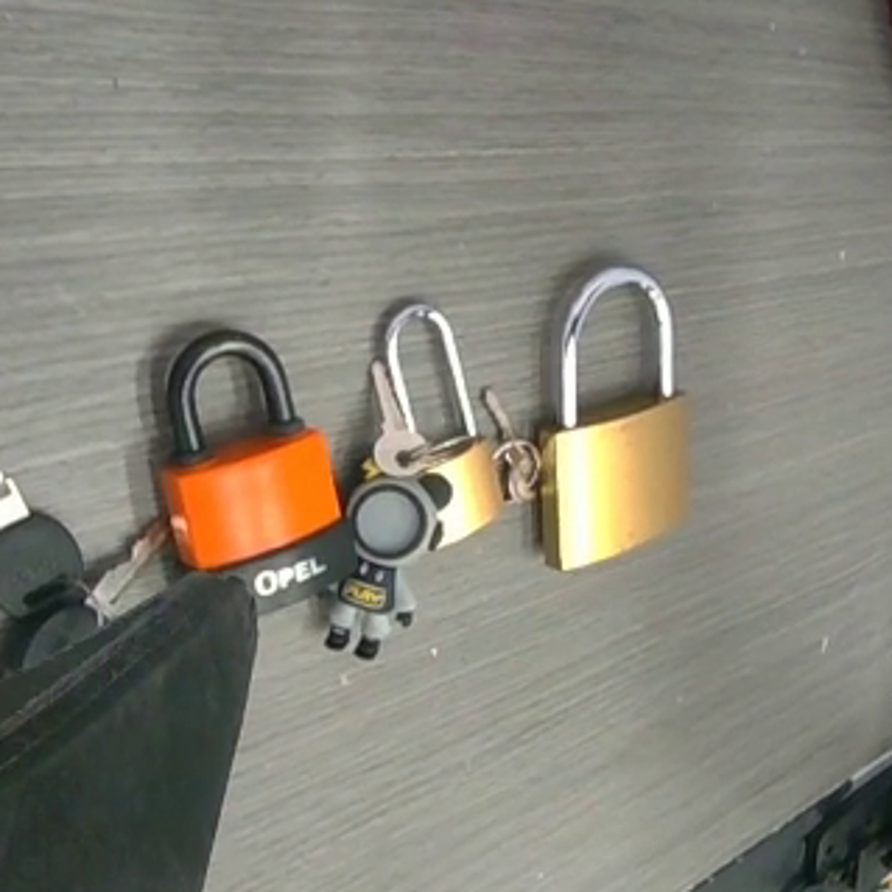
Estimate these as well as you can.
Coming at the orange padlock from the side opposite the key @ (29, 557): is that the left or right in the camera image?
Right.
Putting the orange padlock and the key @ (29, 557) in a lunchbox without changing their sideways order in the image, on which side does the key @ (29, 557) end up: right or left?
Left.
